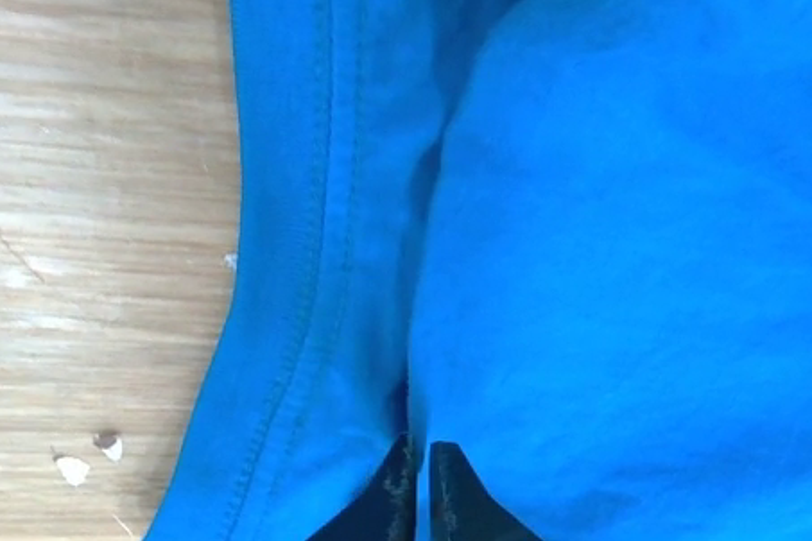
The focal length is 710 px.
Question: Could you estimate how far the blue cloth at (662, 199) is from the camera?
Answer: Around 13.6 cm.

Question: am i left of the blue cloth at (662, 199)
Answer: Yes.

